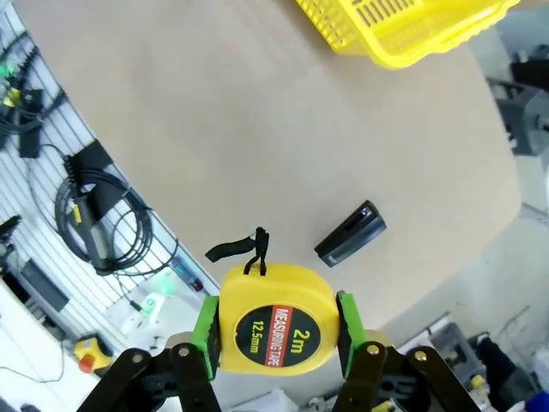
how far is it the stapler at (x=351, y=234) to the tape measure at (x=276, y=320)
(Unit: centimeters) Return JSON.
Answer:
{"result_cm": 34.9}
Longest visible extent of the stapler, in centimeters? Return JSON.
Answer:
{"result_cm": 11.2}
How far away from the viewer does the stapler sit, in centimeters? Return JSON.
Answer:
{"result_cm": 45.0}
